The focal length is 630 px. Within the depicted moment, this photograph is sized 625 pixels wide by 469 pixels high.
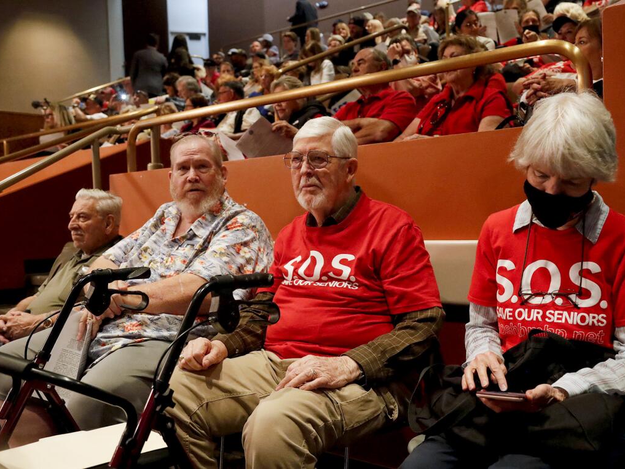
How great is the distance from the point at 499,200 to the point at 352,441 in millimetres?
1016

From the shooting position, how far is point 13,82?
1104 cm

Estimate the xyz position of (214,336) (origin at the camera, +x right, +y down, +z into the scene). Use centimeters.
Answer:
(-34, 35, 216)

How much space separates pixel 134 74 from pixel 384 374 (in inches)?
361

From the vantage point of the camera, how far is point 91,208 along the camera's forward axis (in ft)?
10.8

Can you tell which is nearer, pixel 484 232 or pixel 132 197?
pixel 484 232

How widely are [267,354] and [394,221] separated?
0.61 meters

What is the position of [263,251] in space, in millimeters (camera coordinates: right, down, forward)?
(-189, 67, 2459)

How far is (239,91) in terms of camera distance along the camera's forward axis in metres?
6.11

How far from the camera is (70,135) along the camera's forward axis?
470 cm

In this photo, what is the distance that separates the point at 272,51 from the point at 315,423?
9.64m

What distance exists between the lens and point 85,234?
3301mm

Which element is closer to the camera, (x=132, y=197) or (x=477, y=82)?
(x=477, y=82)

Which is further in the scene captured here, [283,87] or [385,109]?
[283,87]

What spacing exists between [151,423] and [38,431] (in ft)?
3.01

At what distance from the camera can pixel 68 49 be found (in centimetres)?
1168

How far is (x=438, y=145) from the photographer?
239 centimetres

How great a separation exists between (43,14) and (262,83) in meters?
7.54

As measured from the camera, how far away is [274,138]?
3.41m

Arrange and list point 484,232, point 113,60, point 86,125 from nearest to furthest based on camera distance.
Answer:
point 484,232
point 86,125
point 113,60

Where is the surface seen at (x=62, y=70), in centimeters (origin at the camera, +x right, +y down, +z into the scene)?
(-457, -299, 1160)

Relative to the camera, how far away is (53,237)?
213 inches

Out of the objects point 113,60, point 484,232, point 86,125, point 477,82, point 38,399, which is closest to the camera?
point 484,232
